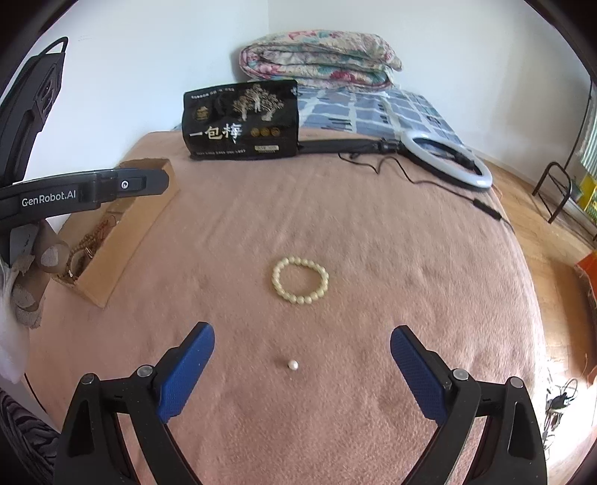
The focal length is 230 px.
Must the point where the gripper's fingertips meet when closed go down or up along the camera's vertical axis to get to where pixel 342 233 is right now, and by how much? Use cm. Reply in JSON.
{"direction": "up", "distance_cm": 6.9}

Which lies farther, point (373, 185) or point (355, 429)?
point (373, 185)

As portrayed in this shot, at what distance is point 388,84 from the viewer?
767 millimetres

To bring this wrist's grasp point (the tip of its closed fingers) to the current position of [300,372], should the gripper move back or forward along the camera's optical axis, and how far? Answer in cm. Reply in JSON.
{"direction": "forward", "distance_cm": 6.3}

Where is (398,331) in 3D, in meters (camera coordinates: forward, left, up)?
(0.103, -0.049, -0.036)

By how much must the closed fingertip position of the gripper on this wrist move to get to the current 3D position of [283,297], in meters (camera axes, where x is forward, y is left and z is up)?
(0.106, 0.019, -0.003)

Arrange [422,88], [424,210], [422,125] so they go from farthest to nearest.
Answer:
[422,88], [422,125], [424,210]

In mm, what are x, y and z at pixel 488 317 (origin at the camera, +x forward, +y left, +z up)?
(210, -237, -74)

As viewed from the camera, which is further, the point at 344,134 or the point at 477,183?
the point at 344,134

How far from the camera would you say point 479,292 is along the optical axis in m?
0.23

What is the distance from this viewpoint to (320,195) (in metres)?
0.34

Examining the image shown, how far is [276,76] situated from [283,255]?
1031mm

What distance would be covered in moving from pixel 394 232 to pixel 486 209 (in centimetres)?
24.4

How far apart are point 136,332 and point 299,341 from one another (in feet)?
0.62

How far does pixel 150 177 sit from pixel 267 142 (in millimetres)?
312

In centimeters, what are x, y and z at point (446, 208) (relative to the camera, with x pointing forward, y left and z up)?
(32.8, -25.1, 8.6)

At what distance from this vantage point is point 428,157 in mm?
380

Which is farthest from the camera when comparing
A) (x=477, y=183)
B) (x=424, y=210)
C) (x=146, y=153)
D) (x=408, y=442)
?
(x=146, y=153)

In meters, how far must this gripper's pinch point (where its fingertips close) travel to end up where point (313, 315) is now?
0.10

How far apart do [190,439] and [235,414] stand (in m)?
0.06

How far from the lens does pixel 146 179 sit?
0.12m

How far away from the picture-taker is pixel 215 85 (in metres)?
0.75

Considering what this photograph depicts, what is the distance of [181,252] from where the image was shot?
0.27 meters

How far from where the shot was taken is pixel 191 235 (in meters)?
0.29

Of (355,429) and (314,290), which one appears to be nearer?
(355,429)

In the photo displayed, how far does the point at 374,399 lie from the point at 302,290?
0.443 ft

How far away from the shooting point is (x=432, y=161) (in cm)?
37.4
